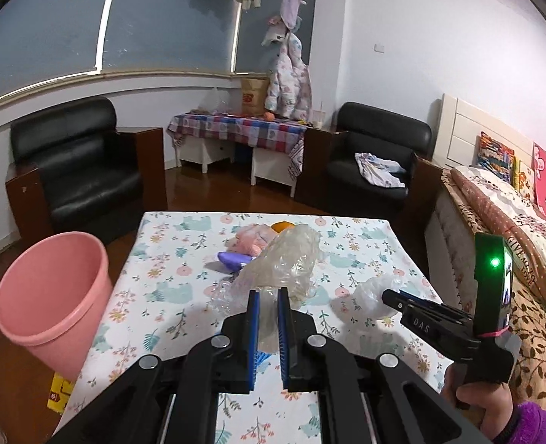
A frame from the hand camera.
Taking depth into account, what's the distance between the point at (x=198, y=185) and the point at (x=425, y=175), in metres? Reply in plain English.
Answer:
They're about 1.61 m apart.
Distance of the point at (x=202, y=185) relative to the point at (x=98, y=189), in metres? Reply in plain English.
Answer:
0.97 m or so.
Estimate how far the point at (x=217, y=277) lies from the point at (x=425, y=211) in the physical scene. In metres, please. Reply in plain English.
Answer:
Straight line: 1.35 m.
